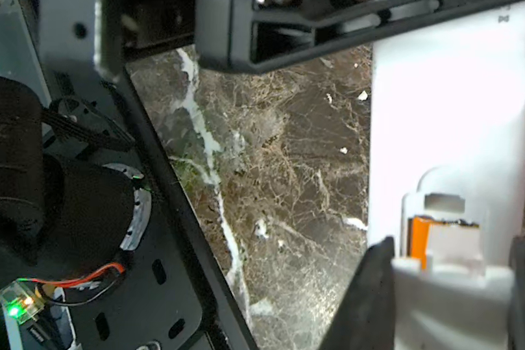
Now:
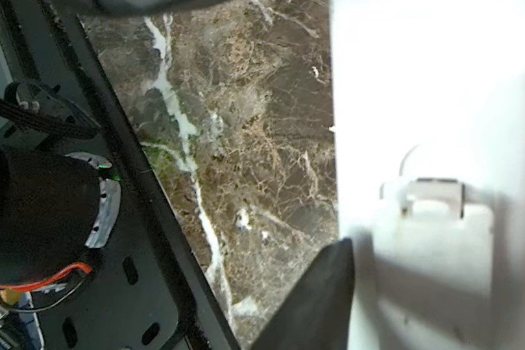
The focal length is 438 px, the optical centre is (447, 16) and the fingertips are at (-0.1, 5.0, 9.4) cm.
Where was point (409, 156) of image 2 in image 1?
[424, 178]
